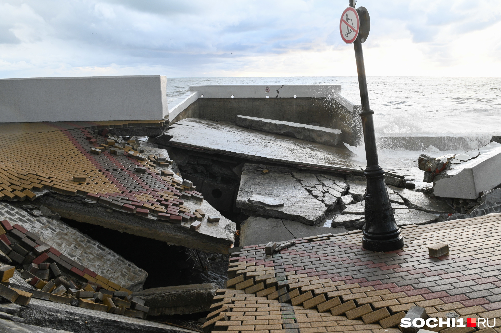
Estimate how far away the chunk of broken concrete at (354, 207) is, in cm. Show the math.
Edge pixels: (342, 211), (364, 211)
Physical size ≈ 36.1 cm
Size in pixels = 364 - 342 = 22 px
Focal length ≈ 320 px
Distance from the camera = focal length * physical size / size in pixels = 320 * 36.1 / 22 = 525.1 cm
